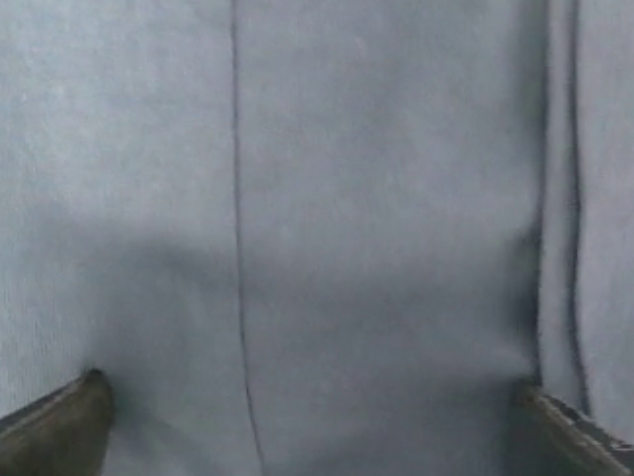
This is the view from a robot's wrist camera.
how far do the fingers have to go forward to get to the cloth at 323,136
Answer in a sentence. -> Looking down the gripper's axis, the fingertips are behind the cloth at 323,136 by 33 millimeters.
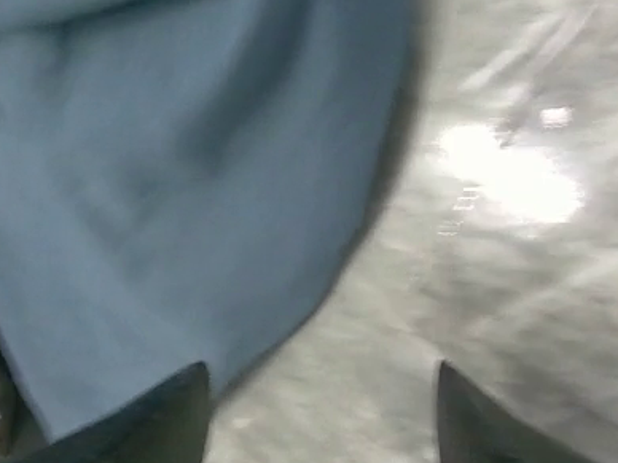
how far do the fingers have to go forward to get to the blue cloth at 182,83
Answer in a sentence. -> Looking down the gripper's axis, the fingertips are behind the blue cloth at 182,83 by 103 millimeters.
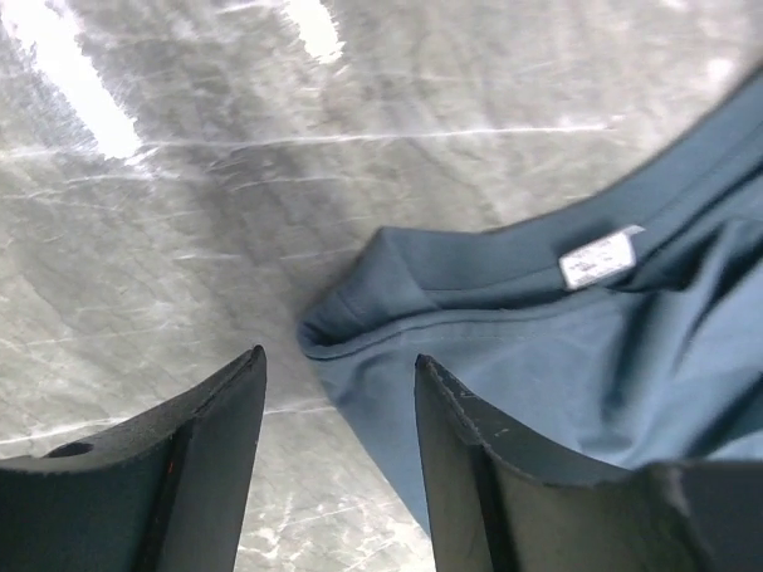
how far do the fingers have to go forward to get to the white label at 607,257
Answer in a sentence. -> Looking down the gripper's axis, the fingertips are behind the white label at 607,257 by 52 millimeters.
